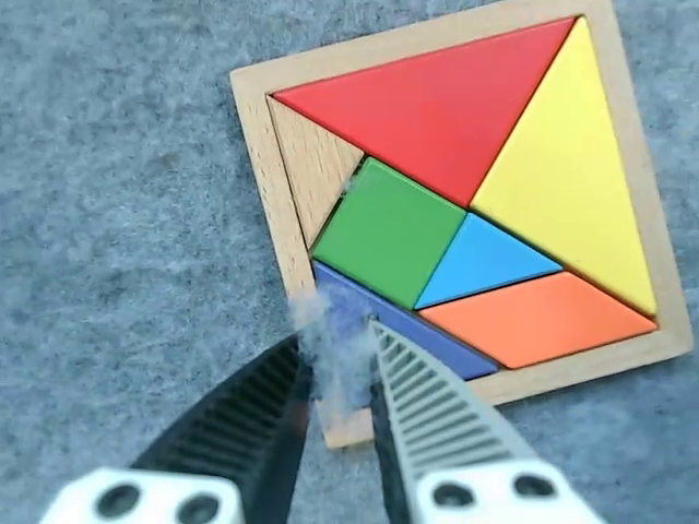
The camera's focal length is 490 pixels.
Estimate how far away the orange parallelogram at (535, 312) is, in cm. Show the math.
True span ≈ 2.5 cm
Edge pixels: (527, 282), (548, 360)
Span in the image = √((548 - 527)² + (360 - 282)²) = 81 px
Depth = focal length × true span / span in the image = 490 × 2.5 / 81 = 15.1 cm
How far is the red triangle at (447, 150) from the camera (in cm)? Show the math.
True span ≈ 4.7 cm
Edge pixels: (422, 55), (461, 204)
Span in the image = √((461 - 422)² + (204 - 55)²) = 154 px
Depth = focal length × true span / span in the image = 490 × 4.7 / 154 = 15.0 cm
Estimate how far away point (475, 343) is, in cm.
15.1
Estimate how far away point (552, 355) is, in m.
0.152
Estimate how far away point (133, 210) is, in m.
0.155
